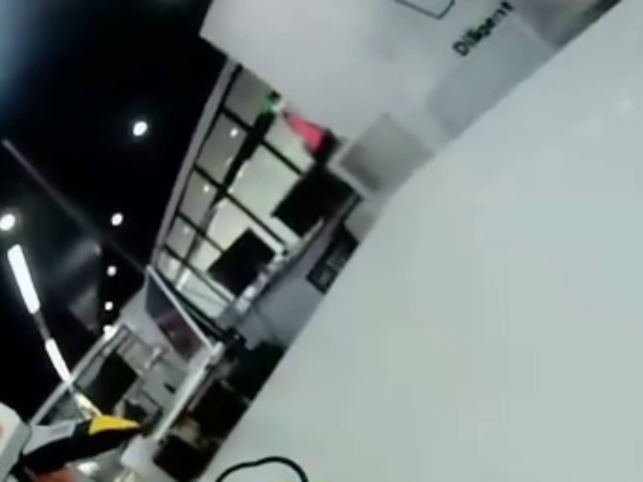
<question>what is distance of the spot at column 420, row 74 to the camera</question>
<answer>approx. 236.8 centimeters</answer>
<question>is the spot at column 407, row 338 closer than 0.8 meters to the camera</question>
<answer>yep</answer>
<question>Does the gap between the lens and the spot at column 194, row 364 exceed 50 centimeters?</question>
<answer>yep</answer>
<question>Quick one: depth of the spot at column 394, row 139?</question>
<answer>approx. 186.6 centimeters</answer>
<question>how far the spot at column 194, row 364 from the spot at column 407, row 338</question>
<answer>approx. 74.8 centimeters</answer>
